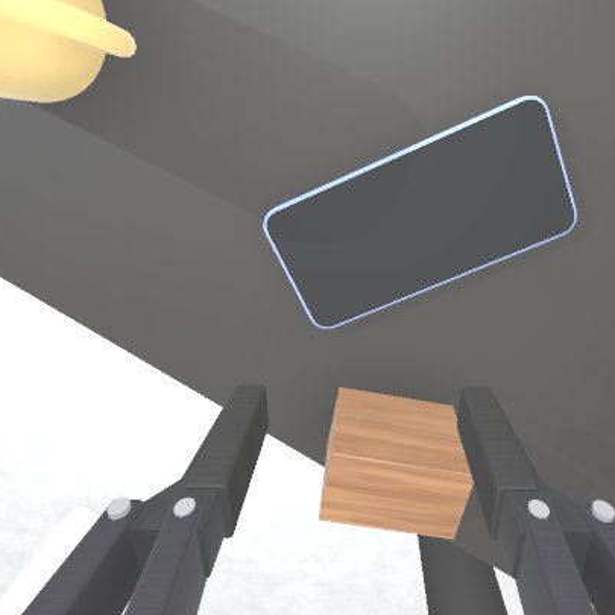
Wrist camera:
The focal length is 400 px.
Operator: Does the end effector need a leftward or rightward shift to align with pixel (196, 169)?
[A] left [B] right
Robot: [A] left
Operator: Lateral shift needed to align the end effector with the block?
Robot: right by 16mm
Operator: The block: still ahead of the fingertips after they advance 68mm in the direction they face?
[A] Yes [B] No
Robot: [B] No
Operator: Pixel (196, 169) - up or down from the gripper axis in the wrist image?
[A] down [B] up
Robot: [B] up
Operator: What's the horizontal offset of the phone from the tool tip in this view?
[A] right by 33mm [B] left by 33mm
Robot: [A] right by 33mm
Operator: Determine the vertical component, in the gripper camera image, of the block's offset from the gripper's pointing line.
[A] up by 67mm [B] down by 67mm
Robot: [B] down by 67mm
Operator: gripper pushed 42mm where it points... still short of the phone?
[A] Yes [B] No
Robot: [A] Yes
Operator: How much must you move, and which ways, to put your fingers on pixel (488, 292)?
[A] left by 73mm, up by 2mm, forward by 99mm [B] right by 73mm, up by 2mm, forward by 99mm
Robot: [B] right by 73mm, up by 2mm, forward by 99mm
